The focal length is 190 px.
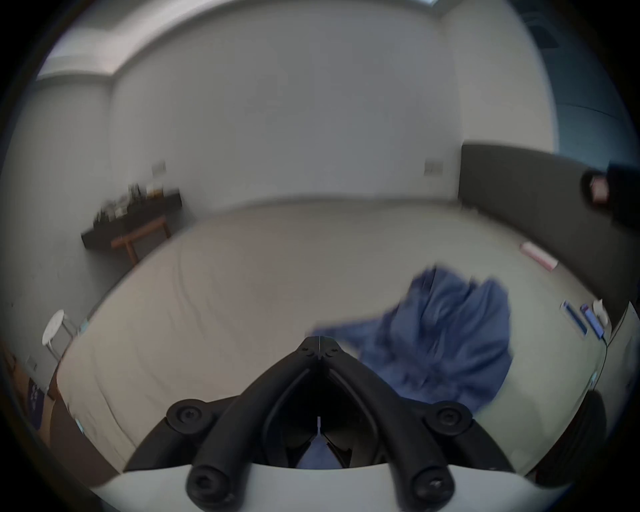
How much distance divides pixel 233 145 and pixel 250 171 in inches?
9.39

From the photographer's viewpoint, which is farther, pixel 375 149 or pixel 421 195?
pixel 421 195

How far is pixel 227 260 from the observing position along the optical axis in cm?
59.6

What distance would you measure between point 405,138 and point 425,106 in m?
0.33

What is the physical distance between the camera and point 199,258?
624mm

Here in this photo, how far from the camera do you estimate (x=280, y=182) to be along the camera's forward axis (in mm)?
1238

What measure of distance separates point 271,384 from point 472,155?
1.63 m

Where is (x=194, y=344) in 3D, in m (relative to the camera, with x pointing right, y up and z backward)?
(-0.251, -0.175, -0.297)

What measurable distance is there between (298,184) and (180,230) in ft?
3.74

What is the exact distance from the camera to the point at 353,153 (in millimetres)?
1141

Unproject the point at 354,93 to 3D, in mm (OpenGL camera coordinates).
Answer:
(225, 1083, -933)

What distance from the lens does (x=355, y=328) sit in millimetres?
319

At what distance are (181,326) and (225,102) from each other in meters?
1.42

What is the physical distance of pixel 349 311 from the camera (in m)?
0.37

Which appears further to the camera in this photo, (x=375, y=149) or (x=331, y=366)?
(x=375, y=149)

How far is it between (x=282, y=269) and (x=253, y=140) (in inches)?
41.59

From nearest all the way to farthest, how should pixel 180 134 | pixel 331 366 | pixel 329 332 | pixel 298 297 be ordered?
pixel 331 366 → pixel 329 332 → pixel 298 297 → pixel 180 134

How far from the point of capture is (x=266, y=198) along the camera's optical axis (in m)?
1.29

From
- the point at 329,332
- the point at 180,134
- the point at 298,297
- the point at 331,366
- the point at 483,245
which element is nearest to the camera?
the point at 331,366

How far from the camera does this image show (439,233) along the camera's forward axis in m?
0.69

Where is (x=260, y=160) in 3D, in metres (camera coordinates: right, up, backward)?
(-0.411, 0.660, -1.155)

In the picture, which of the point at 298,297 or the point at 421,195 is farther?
the point at 421,195

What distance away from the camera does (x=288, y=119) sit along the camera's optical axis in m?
1.02
